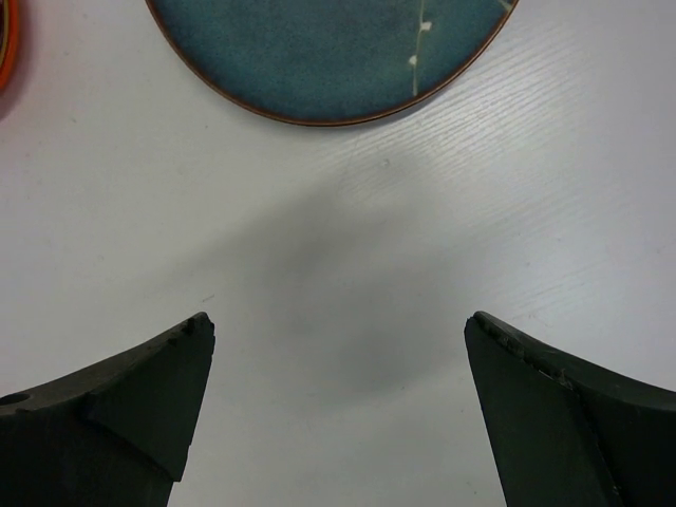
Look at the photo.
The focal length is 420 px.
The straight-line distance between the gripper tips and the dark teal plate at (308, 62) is 155 millimetres.
